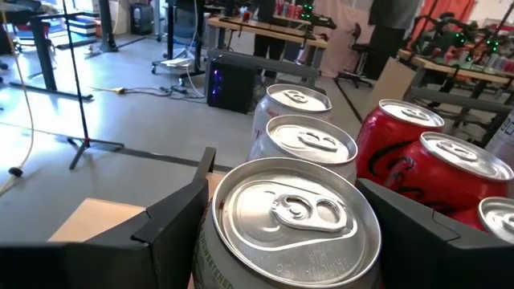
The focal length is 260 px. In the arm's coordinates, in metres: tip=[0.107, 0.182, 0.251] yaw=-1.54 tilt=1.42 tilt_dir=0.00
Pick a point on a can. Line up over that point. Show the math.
Can: at (287, 218)
Spot straight below the gripper: (282, 192)
Offset right in the picture ≈ -0.004 m
Offset up in the picture ≈ -0.027 m
Picture right, in the arm's axes = (cos(yaw), sin(yaw)) = (cos(-1.54), sin(-1.54)) = (0.031, -1.000)
Picture up, in the arm's axes = (-sin(yaw), cos(yaw)) = (1.000, 0.031)
Move = offset right × picture right + offset up × picture up = -0.004 × (0.031, -1.000) + (-0.027) × (1.000, 0.031) = (-0.027, 0.003) m
Goal = tip + move = (0.107, 0.182) + (-0.027, 0.003) = (0.080, 0.185) m
Distance to move = √((-0.027)² + 0.003²) = 0.027 m
Lined up already (within 0.02 m)? 0.027 ≥ 0.02, so no
